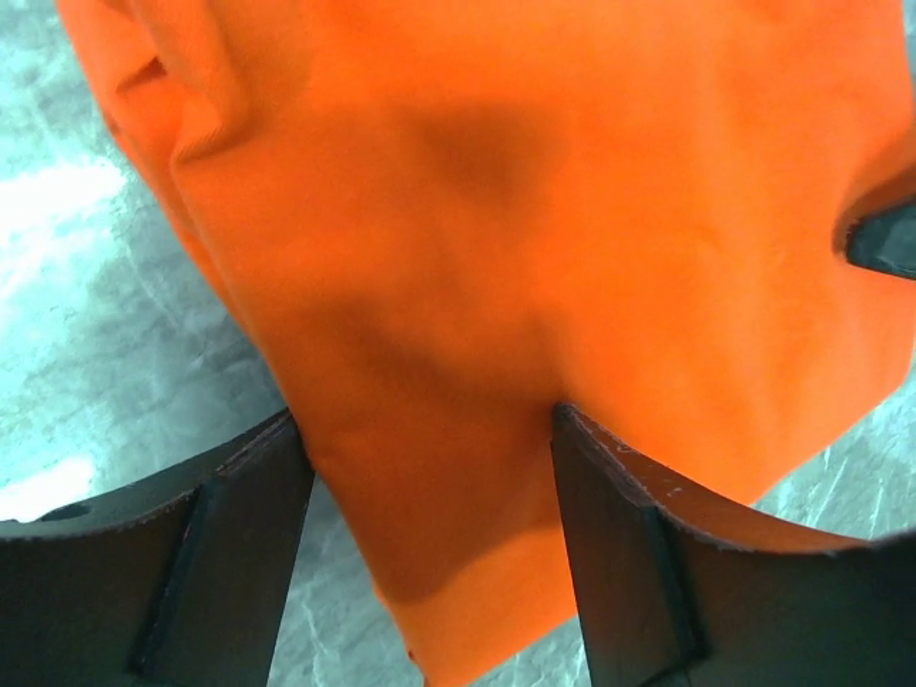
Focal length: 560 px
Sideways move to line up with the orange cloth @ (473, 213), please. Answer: Right: 10 millimetres
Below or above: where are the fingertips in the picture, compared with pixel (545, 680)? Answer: Above
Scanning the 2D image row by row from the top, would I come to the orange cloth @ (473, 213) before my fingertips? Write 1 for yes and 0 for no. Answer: 1
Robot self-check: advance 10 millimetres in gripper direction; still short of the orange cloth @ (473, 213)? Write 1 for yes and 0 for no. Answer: 1
